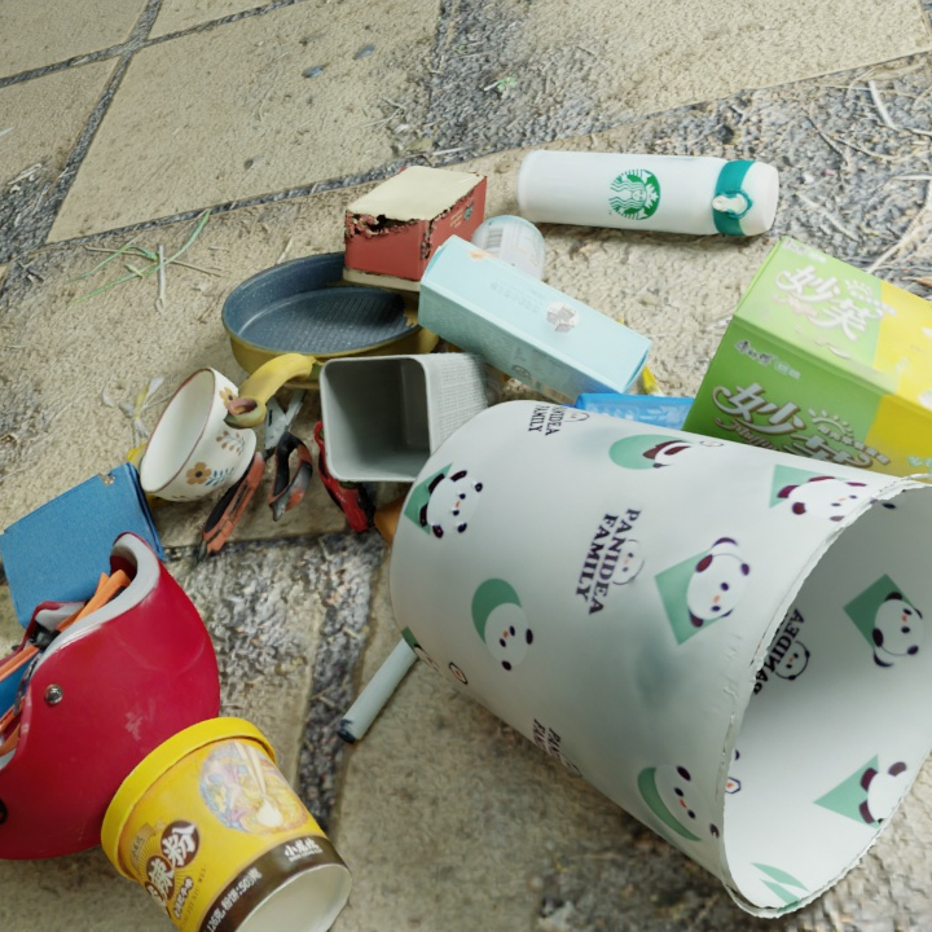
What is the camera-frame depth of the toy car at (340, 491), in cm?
94.3
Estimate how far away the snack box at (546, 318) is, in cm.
89.8
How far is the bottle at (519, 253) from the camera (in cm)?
99.6
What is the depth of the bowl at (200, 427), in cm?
97.5
